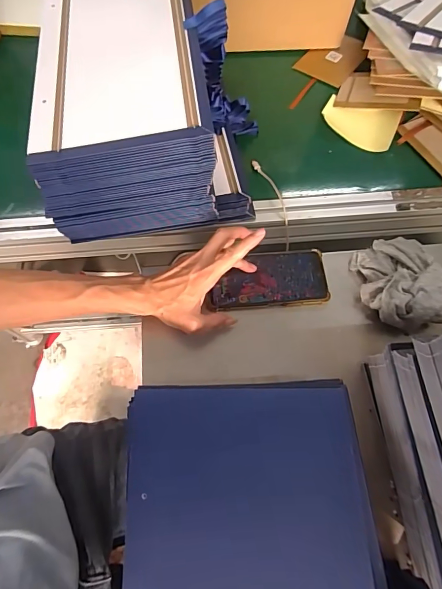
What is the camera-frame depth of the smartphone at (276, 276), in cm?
54.4
